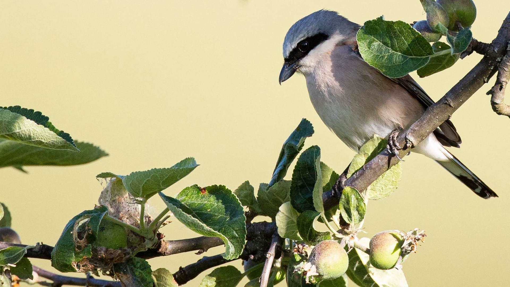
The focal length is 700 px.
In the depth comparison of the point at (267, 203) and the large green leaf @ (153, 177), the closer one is the large green leaf @ (153, 177).
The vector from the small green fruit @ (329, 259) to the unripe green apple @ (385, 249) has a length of 4 cm.
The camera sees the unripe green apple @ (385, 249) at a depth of 41 cm.
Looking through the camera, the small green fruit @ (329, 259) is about 39 cm away.
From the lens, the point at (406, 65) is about 42 cm away.
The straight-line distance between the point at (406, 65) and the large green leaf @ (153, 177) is 17 cm.
